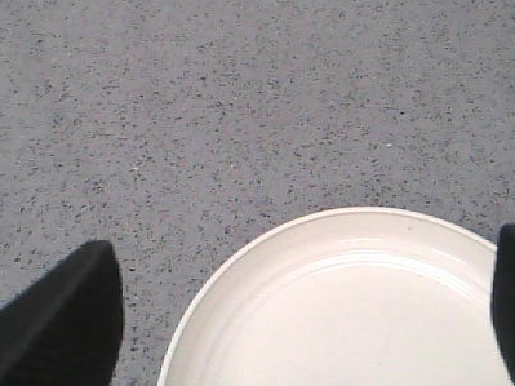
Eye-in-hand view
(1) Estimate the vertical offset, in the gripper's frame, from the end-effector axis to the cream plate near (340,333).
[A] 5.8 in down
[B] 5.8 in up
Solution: [A]
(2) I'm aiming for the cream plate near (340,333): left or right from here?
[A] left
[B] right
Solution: [B]
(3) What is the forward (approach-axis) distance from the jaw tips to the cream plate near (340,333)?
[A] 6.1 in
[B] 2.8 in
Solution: [A]
